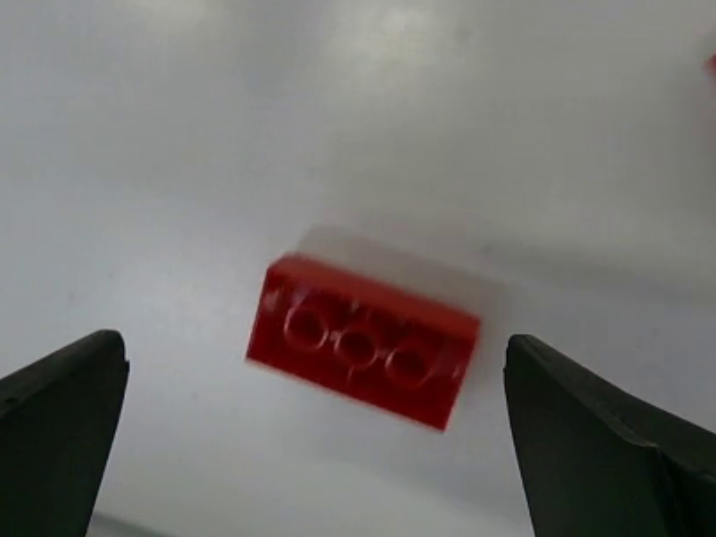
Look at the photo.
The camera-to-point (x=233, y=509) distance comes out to 253 mm.
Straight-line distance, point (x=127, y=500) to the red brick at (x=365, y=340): 127 mm.
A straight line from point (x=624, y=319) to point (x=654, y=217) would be 31 mm long.
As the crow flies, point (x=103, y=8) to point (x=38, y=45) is 28 mm.
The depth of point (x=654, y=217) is 196 mm.
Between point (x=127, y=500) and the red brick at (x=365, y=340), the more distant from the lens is point (x=127, y=500).
